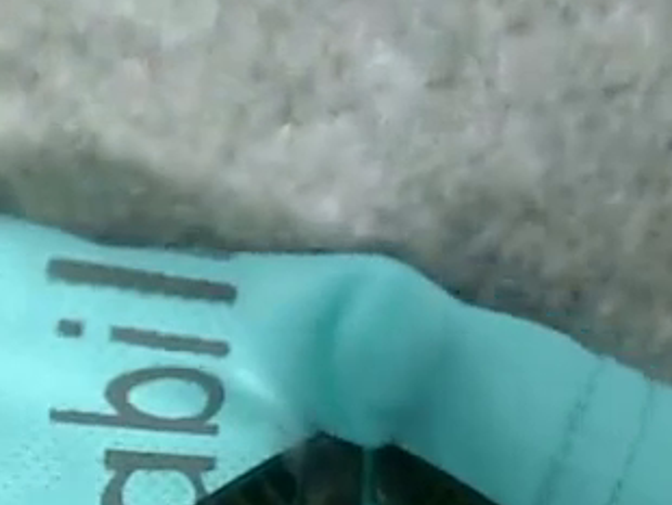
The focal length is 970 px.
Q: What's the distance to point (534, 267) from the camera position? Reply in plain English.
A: It's about 10.3 cm away.
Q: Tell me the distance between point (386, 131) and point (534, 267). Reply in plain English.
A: Around 2.2 cm, point to point.
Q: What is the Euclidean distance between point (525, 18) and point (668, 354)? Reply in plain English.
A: Just about 4.0 cm.
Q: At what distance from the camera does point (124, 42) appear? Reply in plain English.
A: It's about 9.9 cm away.
